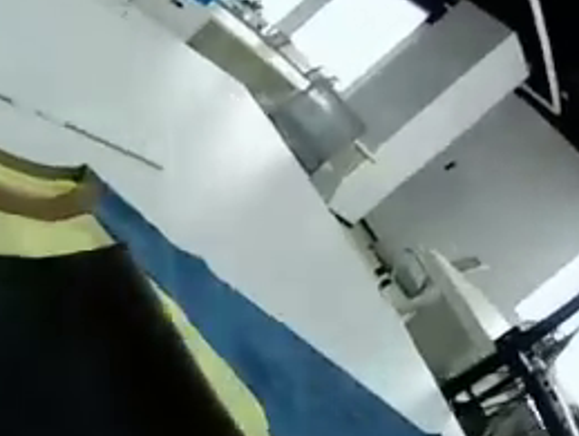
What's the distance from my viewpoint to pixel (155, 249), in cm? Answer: It's roughly 32.4 cm from the lens.
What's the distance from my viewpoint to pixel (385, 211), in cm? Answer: It's roughly 541.4 cm from the lens.
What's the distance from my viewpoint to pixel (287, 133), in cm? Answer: It's roughly 292.8 cm from the lens.
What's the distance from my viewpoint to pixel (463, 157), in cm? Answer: It's roughly 514.7 cm from the lens.
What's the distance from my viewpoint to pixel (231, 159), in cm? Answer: It's roughly 63.4 cm from the lens.
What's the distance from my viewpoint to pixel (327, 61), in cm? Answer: It's roughly 581.1 cm from the lens.
